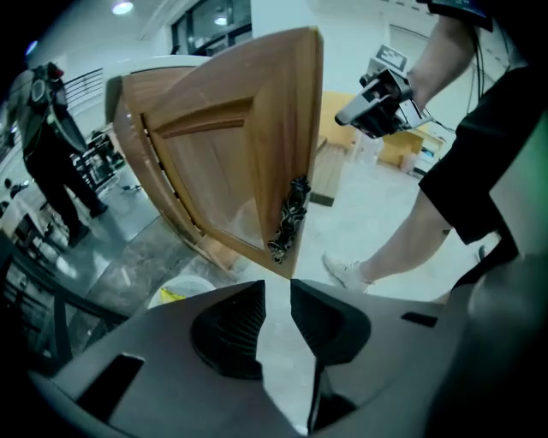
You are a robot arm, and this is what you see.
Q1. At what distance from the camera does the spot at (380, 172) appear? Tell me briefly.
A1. I'd estimate 1.5m.

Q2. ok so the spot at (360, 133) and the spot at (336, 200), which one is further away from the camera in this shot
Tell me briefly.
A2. The spot at (360, 133) is deeper.

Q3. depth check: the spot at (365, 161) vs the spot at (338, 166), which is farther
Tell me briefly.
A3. It's the spot at (365, 161).

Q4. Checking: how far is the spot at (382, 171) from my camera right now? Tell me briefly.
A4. Roughly 1.5m from the viewpoint.

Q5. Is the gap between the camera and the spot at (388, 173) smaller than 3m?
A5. Yes

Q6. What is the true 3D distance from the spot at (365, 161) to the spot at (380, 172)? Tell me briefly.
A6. Roughly 0.3m.

